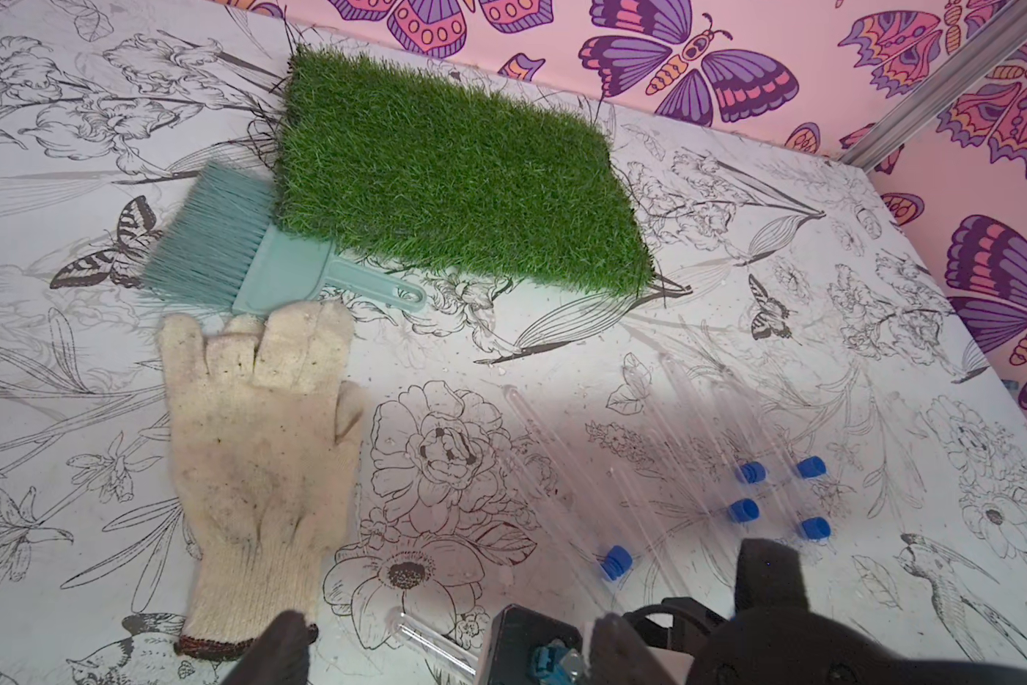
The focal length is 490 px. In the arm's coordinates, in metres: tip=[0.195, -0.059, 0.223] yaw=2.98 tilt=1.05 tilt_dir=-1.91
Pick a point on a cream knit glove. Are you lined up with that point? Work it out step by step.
Cream knit glove: at (264, 411)
Going straight down, the gripper lands at: (335, 672)
Offset right in the picture ≈ -0.062 m
Offset up in the picture ≈ 0.132 m
Picture right, in the arm's axes = (cos(yaw), sin(yaw)) = (cos(2.98), sin(2.98)) = (-0.987, 0.161)
Picture up, in the arm's axes = (-sin(yaw), cos(yaw)) = (-0.161, -0.987)
Move = offset right × picture right + offset up × picture up = -0.062 × (-0.987, 0.161) + 0.132 × (-0.161, -0.987) = (0.040, -0.140) m
Target = tip + move = (0.195, -0.059) + (0.040, -0.140) = (0.235, -0.199) m
Distance to move = √(0.040² + (-0.140)²) = 0.146 m
Lined up (within 0.02 m)? 0.146 ≥ 0.02, so no
